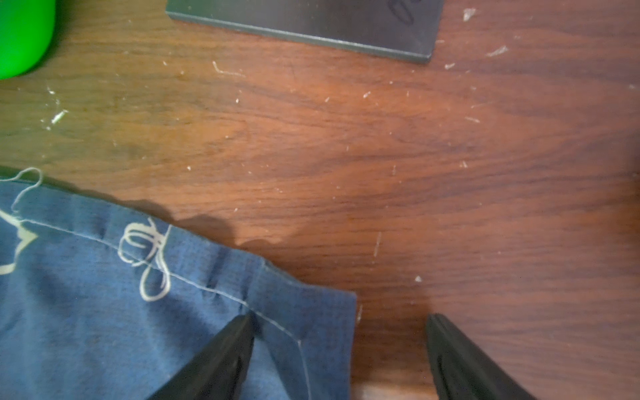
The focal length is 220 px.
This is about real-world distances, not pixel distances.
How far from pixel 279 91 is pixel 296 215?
0.198ft

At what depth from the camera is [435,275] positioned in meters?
0.101

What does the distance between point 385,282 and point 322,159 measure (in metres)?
0.062

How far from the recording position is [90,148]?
4.93 inches

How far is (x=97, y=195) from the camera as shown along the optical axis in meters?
0.120

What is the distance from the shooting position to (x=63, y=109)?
12.8cm

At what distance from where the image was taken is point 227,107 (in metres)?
0.118

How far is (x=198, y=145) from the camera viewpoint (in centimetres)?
11.9

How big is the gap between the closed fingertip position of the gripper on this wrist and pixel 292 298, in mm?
19

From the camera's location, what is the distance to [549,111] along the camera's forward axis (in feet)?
0.337

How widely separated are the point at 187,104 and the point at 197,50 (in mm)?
29

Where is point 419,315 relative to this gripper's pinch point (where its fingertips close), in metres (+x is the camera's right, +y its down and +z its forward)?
(0.043, -0.003, 0.005)

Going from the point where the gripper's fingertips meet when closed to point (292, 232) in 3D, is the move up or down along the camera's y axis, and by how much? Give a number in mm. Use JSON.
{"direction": "up", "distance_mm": 36}

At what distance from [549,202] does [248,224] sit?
0.138 meters

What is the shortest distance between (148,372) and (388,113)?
0.157m

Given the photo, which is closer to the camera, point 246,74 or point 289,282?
point 289,282

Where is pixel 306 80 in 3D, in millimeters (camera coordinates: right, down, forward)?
(-8, -57, 115)

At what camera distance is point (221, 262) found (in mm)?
101

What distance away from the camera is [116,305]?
105 mm

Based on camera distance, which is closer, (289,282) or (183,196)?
(289,282)

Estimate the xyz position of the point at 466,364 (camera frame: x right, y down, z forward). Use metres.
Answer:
(0.044, 0.047, 0.068)

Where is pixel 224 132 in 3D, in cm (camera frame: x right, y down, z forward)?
(-5.2, -3.3, 11.8)

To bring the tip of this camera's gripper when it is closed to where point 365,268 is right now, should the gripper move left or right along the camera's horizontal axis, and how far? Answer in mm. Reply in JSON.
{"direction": "right", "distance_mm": 19}

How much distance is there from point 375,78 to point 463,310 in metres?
0.109
